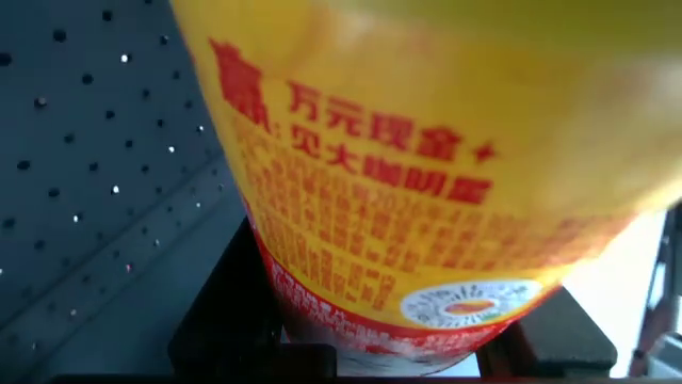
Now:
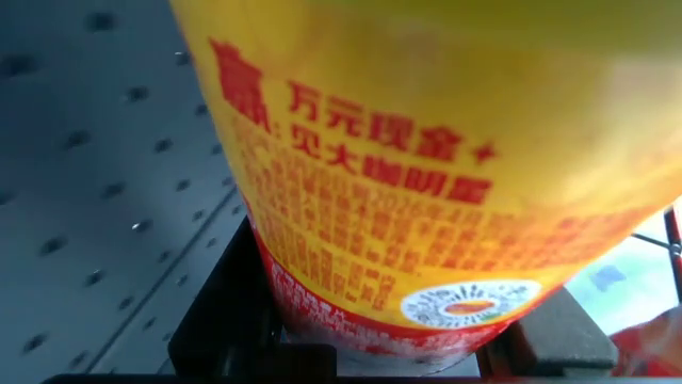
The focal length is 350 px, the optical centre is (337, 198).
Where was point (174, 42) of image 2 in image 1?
hidden
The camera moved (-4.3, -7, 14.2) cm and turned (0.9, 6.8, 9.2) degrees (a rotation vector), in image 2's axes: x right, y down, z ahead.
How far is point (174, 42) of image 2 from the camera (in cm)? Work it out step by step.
Same point in image 1: hidden, so can't triangulate
Estimated depth ~ 13.6 cm
